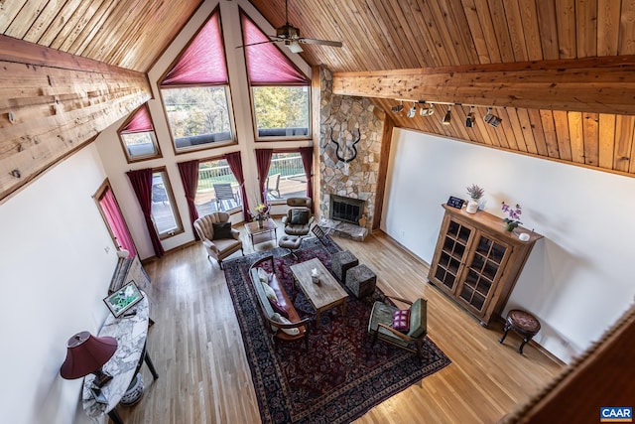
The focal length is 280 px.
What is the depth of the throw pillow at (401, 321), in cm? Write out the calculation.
Edge pixels: (402, 309), (402, 332)
Actual size ≈ 35.8 cm
Size in pixels = 332 - 309 = 23 px
Distance = focal length × actual size / size in pixels = 280 × 35.8 / 23 = 435.8 cm
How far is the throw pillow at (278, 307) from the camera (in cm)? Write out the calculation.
Edge pixels: (268, 299), (288, 317)
Actual size ≈ 41.6 cm
Size in pixels = √((288 - 268)² + (317 - 299)²) = 27 px
Distance = focal length × actual size / size in pixels = 280 × 41.6 / 27 = 431.4 cm
